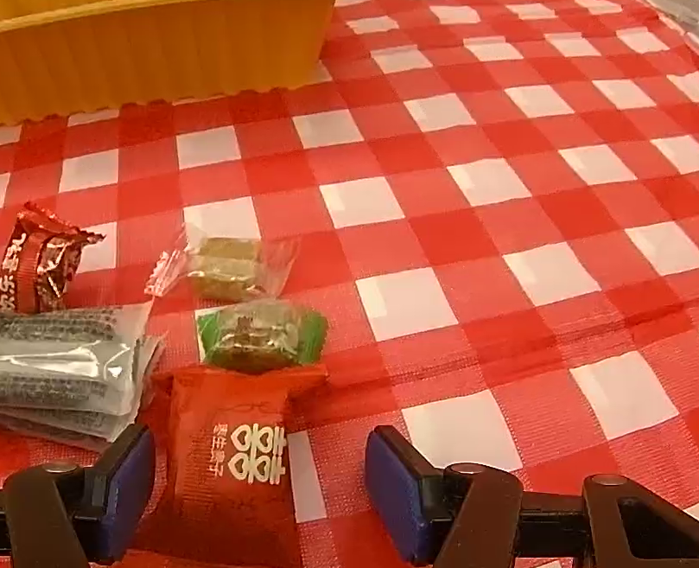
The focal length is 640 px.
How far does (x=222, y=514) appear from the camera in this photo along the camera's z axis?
5.53 inches

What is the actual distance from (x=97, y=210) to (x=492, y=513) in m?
0.220

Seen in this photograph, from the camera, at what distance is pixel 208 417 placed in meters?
0.151

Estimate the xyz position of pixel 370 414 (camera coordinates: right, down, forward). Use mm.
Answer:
(6, 38, 185)

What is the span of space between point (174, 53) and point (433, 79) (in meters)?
0.132

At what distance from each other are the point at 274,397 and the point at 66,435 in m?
0.066

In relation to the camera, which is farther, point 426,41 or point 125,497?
point 426,41

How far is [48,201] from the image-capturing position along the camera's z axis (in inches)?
10.24

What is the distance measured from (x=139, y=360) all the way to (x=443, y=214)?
0.423 feet

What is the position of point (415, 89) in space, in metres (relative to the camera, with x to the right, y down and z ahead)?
(0.035, -0.098, 0.318)

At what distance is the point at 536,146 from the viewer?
0.924 feet

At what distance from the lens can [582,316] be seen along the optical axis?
0.210m

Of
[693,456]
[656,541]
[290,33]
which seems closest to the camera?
[656,541]

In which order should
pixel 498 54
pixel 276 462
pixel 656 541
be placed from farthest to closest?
pixel 498 54, pixel 276 462, pixel 656 541

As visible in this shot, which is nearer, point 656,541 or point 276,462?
point 656,541

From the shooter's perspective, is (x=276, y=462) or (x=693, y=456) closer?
(x=276, y=462)

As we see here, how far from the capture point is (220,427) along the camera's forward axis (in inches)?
5.85

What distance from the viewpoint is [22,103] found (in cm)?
29.3

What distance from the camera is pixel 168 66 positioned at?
29.0 centimetres

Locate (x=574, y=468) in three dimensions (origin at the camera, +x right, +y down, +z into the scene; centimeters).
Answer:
(6.5, 5.1, 17.0)

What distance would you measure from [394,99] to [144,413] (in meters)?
0.205

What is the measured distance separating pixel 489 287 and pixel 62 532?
0.174 metres

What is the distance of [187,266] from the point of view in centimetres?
21.8
